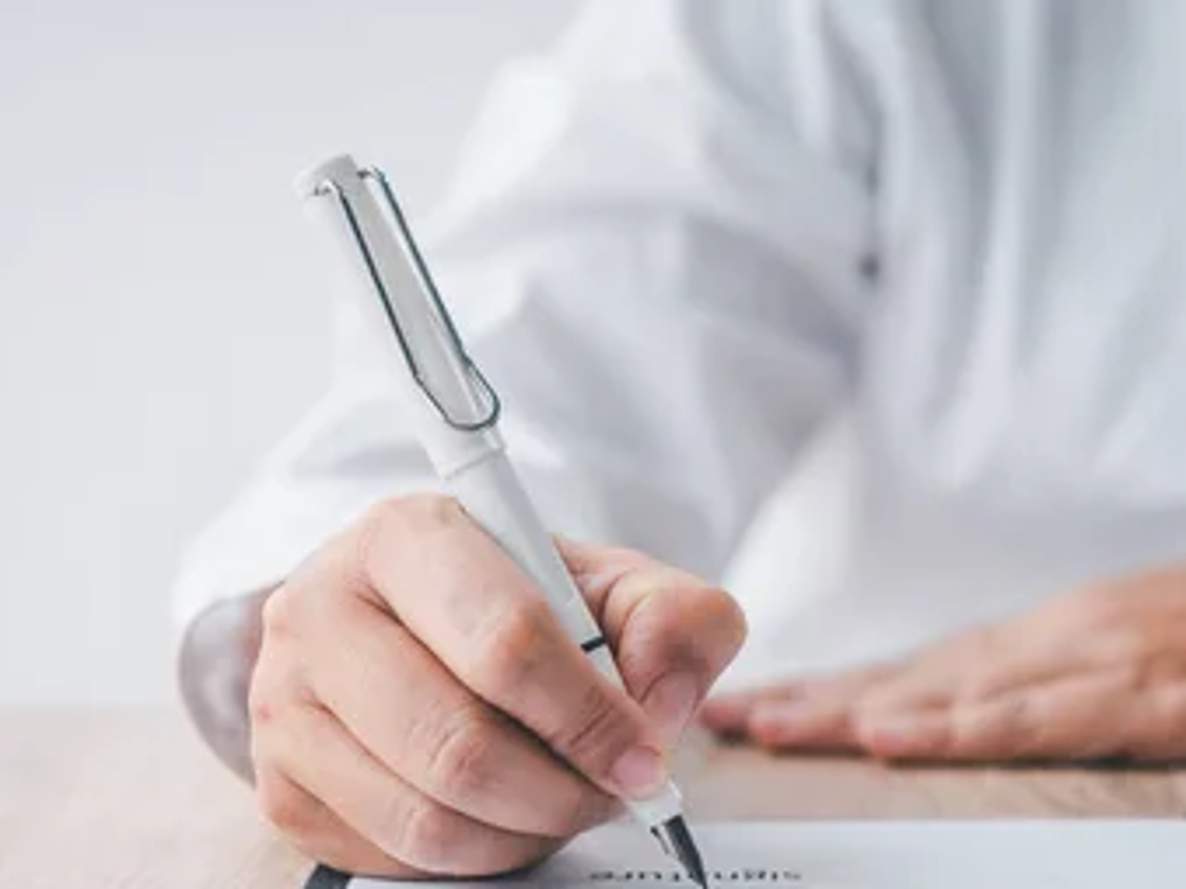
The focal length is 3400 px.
Give me the depth of the silver pen clip @ (432, 292). 61.0 centimetres
What's the depth to the pen? 61.6 centimetres
what depth is pixel (722, 502) at 88.8 centimetres
need distance the silver pen clip @ (432, 292) to pixel (722, 502) 28.5 centimetres
Distance of pixel (914, 47) from the lens? 91.1 centimetres
